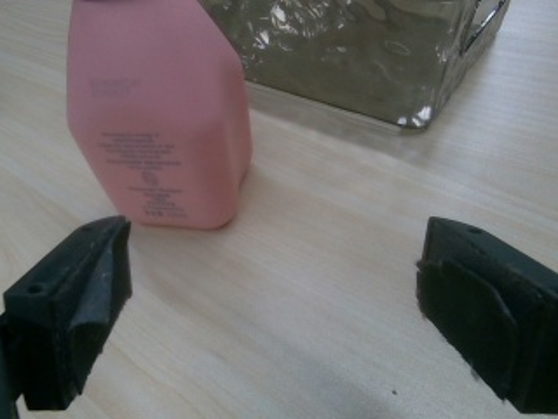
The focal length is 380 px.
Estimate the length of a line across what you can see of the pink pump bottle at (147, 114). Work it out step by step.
True size ≈ 8.0 cm
Edge pixels: (68, 114), (246, 114)
Apparent size = 246 − 68 = 178 px
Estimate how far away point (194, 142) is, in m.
0.151
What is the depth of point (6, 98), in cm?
32.7
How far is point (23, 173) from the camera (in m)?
0.253
